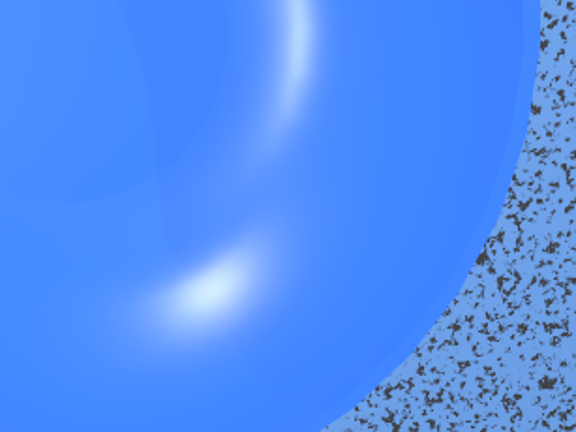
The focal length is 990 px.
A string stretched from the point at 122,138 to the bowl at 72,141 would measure 1.2 cm.
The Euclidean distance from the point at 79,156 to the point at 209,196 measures 3.1 cm.
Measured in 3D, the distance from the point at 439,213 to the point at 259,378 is 5.4 cm.
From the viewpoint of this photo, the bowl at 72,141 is 22.7 cm away.
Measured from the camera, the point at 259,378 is 21.8 cm away.
